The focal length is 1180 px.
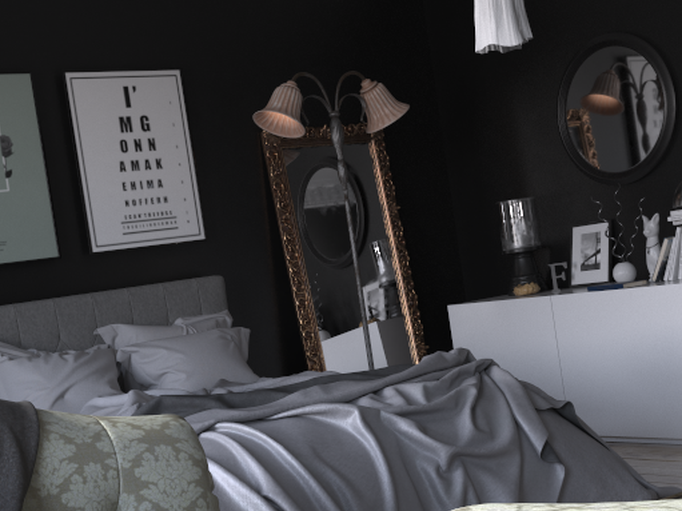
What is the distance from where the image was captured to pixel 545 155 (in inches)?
309

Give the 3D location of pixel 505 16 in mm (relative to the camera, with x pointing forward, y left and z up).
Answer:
(3839, -525, 763)

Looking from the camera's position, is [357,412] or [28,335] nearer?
[357,412]

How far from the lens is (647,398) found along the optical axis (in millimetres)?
6538

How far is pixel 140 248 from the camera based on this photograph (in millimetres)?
7041

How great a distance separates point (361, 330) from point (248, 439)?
3.42m

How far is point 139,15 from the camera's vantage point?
7.25m

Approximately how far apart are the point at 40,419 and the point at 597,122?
18.1 feet

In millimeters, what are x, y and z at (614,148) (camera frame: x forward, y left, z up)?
(7341, -1682, 653)

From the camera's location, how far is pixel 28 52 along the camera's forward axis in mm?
6807

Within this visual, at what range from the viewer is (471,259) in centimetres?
851

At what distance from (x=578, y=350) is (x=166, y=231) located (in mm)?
2555

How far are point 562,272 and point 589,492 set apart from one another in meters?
2.78

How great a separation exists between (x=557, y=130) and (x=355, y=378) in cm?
303

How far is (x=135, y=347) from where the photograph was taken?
21.1 ft

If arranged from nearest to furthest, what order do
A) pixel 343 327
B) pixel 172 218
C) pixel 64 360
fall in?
1. pixel 64 360
2. pixel 172 218
3. pixel 343 327

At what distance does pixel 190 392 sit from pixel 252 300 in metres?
1.92

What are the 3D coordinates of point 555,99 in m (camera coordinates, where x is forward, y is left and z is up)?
(7.72, -1.39, 1.00)

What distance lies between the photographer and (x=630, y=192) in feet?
24.0

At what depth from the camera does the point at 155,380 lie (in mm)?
6408

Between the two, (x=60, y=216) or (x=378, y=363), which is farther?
(x=378, y=363)

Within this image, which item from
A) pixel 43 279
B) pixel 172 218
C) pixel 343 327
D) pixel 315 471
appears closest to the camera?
pixel 315 471

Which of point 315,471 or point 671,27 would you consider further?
point 671,27
